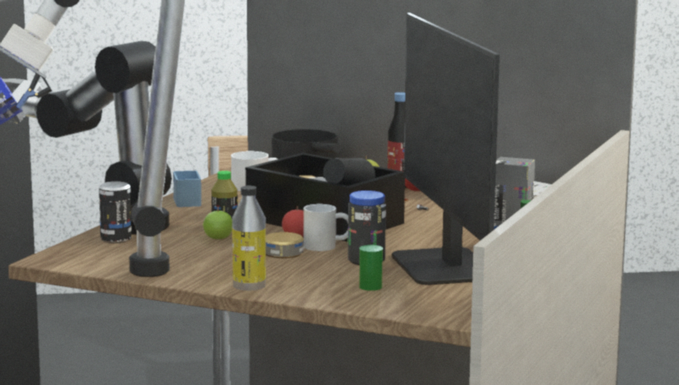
What is the depth value of the bin near <186, 188>? Answer in a sentence.
=> That's 3.56 metres.
Can you tell me whether the spot at <645, 238> or the mug near <321, 227> is closer to the camera? Answer in a sentence.
=> It's the mug near <321, 227>.
How much distance separates the camera from the monitor near <450, 144>? Tell me briefly.
=> Maybe 3.00 metres.
What's the as-the-crow-flies distance from the cup near <348, 171> to the mug near <321, 227>? Tell me briefly.
=> Just about 0.20 metres.
Report the depth value at the cup near <348, 171>. Tell me briefly.
=> Roughly 3.35 metres from the viewpoint.
what depth is the spot at <165, 96> at
Tell me briefly.
=> Roughly 2.96 metres from the viewpoint.
The spot at <268, 141> is how far from the camera? Tell me briefly.
=> 4.05 metres.
